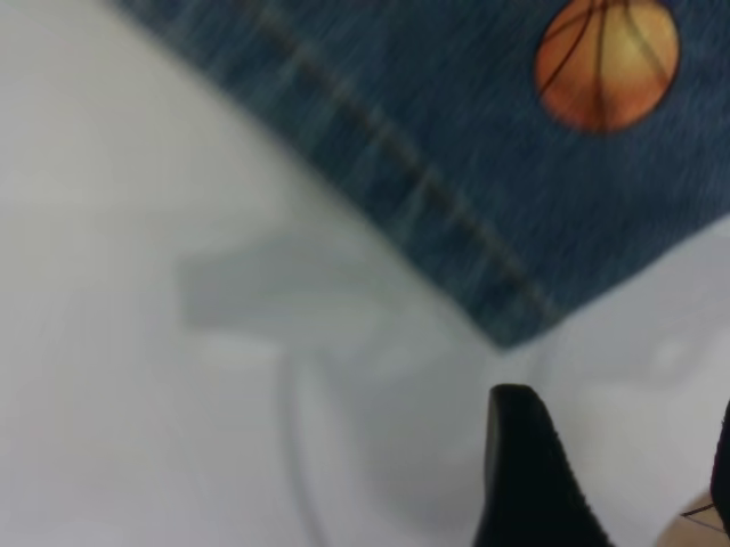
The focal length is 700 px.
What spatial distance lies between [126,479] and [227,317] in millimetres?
63

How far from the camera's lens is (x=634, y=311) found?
0.581 ft

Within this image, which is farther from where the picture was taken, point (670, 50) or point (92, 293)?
point (92, 293)

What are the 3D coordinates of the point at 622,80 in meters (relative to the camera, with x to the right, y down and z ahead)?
(0.051, -0.042, 0.145)

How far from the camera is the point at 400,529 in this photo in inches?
8.28

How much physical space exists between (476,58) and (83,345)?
11.9 cm

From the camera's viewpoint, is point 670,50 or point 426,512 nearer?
point 670,50

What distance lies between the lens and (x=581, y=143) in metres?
0.15

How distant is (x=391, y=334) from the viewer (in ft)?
0.59

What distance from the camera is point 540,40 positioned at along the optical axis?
14.3 centimetres

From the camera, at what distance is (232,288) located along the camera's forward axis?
17.3 cm

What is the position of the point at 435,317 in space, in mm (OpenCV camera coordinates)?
(16, 9, 177)

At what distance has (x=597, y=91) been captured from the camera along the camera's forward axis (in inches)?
5.75

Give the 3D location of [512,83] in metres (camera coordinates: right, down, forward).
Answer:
(0.029, -0.041, 0.146)

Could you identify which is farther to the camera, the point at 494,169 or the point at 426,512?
the point at 426,512

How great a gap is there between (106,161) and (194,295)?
3.8cm

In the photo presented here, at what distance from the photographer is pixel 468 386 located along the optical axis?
187mm

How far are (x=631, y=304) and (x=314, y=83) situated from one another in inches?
3.74

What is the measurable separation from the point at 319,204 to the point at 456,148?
3.4 centimetres

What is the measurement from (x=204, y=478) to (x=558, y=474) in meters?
0.13

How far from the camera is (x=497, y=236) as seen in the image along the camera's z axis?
0.521 ft
